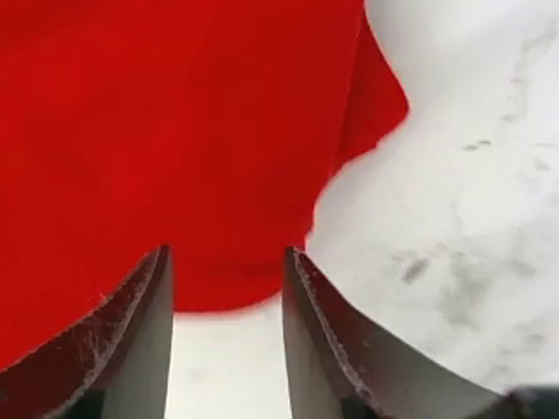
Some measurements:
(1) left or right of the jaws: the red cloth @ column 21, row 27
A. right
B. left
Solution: B.
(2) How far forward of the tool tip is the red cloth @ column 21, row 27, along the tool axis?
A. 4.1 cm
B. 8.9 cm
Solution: B.
